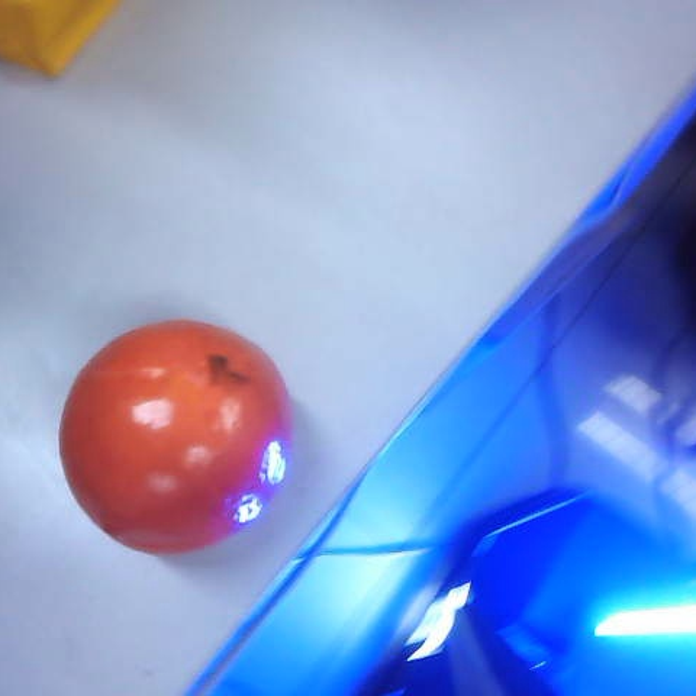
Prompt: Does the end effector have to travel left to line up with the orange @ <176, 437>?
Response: Yes

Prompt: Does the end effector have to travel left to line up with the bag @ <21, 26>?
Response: Yes

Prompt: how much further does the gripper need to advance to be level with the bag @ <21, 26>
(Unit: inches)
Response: 10.2 in

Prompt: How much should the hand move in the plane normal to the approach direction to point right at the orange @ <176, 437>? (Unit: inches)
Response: 0.7 in to the left, 1.3 in down

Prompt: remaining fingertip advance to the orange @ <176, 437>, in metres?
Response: 0.088 m

